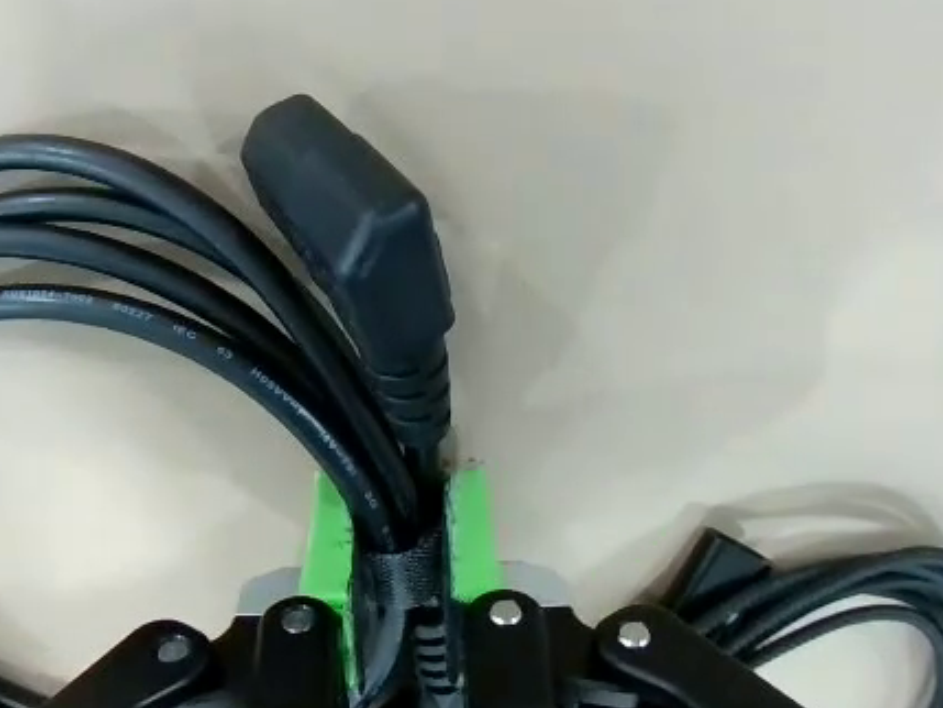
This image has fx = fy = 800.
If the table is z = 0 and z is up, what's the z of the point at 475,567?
3.9 cm
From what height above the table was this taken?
14.2 cm
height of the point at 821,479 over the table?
0.0 cm
